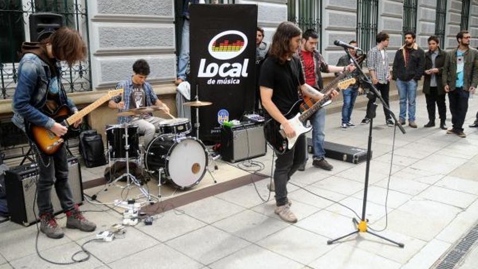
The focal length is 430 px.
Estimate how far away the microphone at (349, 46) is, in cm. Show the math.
Opposite edges: (334, 40), (361, 51)
Physical size across the view ≈ 26.9 cm
Size in the image = √((361 − 334)² + (51 − 40)²) = 29 px
Depth = focal length × physical size / size in the image = 430 × 26.9 / 29 = 398.9 cm
